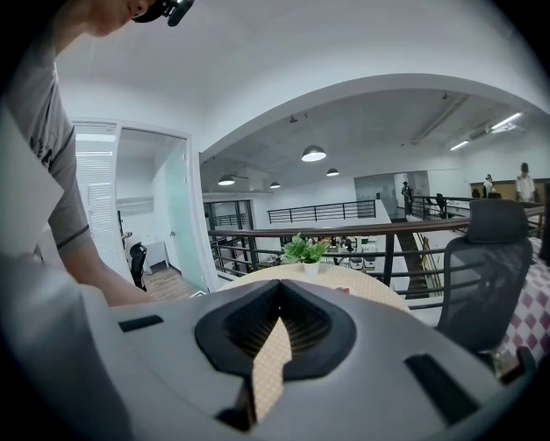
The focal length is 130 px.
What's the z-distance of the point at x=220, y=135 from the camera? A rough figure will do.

5 ft

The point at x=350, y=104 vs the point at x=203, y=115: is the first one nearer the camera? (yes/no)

no

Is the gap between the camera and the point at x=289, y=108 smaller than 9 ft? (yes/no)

yes

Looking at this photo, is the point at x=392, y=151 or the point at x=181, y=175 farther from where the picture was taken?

the point at x=392, y=151

